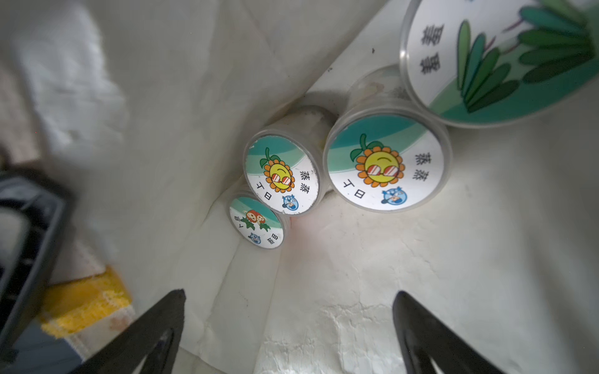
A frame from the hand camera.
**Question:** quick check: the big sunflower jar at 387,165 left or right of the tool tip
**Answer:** right

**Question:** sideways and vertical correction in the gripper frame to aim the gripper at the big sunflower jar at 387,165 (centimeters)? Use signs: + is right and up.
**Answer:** 6.6, 3.3

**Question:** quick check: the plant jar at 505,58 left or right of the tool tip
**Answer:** right

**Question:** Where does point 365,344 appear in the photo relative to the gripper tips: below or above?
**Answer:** below

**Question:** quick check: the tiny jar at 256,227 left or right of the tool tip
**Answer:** left

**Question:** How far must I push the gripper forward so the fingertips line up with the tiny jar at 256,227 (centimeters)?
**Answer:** 14.0

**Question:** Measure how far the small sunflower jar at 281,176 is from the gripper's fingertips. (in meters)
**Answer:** 0.109

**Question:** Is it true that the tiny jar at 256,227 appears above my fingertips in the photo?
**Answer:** yes

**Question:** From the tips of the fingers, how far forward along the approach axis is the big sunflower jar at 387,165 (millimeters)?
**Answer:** 74

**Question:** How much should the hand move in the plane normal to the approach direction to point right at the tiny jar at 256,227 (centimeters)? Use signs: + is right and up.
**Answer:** -4.3, -6.8

